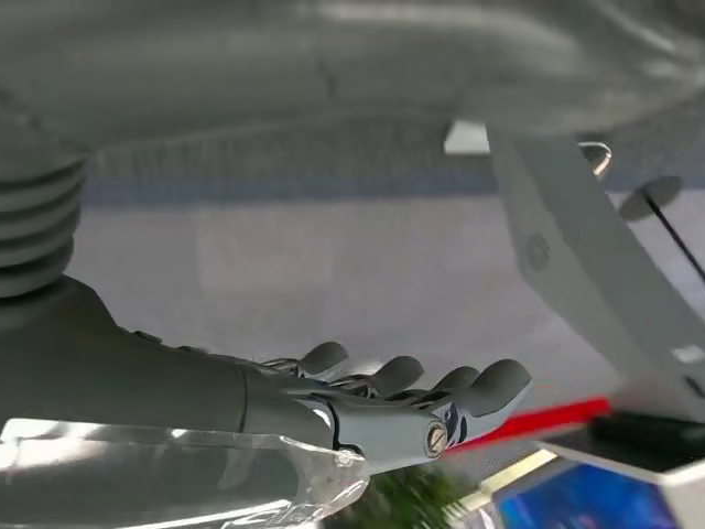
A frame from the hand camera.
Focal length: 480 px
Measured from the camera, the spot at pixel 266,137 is one hundred thirty-five centimetres away.
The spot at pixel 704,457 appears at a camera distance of seventy centimetres.
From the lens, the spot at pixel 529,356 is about three hundred sixty-five centimetres away.
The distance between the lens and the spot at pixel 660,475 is seventy centimetres.
